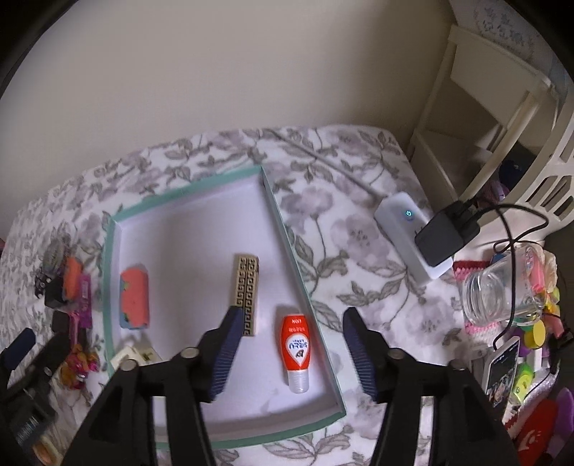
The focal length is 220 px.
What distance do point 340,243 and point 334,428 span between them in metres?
0.205

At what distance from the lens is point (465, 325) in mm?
210

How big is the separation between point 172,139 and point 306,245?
0.336 metres

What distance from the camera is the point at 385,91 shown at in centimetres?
30.5

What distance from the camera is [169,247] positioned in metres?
0.243

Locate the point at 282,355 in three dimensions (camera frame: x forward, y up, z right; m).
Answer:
(0.186, -0.094, -0.008)

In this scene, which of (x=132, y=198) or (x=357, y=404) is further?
(x=132, y=198)

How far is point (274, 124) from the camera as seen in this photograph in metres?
0.359

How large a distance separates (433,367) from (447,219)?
0.149 metres

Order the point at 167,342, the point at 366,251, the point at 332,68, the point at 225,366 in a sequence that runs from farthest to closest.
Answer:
the point at 332,68
the point at 366,251
the point at 167,342
the point at 225,366

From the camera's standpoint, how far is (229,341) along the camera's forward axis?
0.285ft

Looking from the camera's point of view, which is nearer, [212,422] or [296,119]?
[212,422]

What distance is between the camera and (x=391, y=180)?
0.988 ft

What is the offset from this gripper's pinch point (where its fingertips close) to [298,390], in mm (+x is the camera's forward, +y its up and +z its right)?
(42, -88, 6)

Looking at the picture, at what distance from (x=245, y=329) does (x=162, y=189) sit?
245mm

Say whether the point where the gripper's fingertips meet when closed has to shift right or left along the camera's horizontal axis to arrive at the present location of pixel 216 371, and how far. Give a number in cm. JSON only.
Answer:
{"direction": "left", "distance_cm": 2.8}

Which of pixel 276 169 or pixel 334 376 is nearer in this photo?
pixel 334 376

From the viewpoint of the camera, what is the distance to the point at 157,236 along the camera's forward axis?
24.9cm

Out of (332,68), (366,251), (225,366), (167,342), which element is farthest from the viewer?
(332,68)

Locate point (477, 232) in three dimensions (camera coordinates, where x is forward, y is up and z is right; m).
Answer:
(0.150, 0.019, 0.173)

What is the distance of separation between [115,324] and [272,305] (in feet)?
0.633

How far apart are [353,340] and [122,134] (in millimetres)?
505

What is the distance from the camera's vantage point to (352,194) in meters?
0.284

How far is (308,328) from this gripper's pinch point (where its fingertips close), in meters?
0.079

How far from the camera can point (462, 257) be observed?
250mm

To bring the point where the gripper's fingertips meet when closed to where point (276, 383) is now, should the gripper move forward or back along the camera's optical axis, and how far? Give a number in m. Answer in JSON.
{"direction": "forward", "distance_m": 0.055}

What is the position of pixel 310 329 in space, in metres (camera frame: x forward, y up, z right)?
(0.198, -0.073, 0.019)
